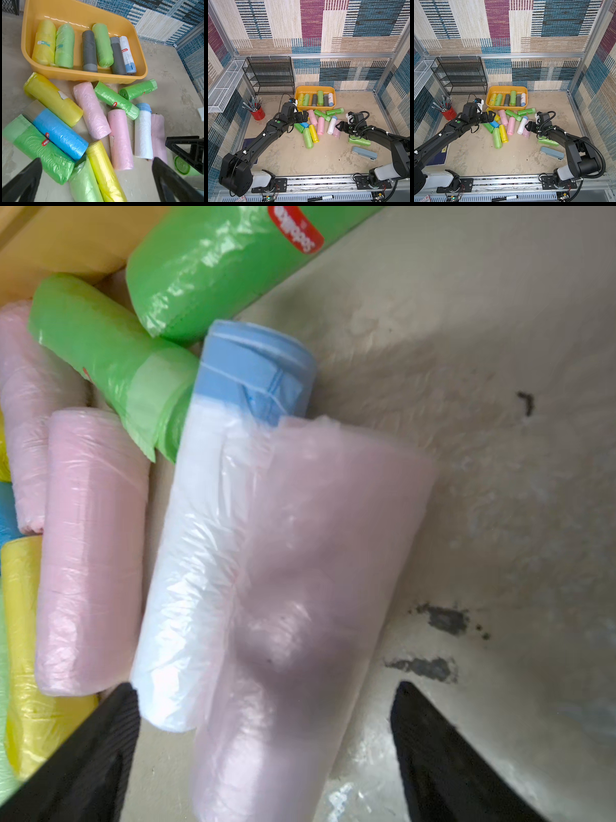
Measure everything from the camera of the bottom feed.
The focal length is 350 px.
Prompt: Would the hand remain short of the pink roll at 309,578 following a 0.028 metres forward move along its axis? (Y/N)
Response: N

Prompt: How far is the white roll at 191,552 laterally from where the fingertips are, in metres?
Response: left by 0.028

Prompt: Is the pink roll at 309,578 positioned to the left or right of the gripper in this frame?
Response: right

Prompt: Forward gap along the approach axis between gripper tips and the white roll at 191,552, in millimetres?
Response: 46

